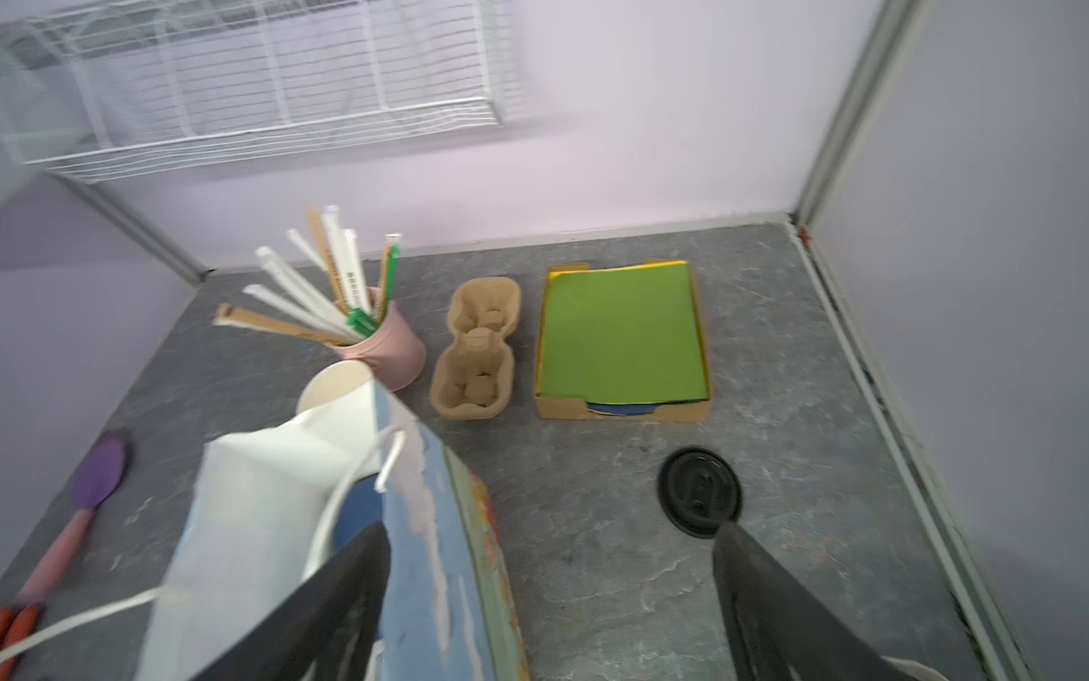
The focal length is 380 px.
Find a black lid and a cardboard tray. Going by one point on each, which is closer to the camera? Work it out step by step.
Black lid: pixel (697, 480), depth: about 42.2 cm
Cardboard tray: pixel (553, 407), depth: about 47.3 cm
Compare the depths: 42.2 < 47.3
Closer: black lid
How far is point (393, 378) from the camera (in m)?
0.541
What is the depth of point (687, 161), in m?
0.605
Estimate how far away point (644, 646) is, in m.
0.365
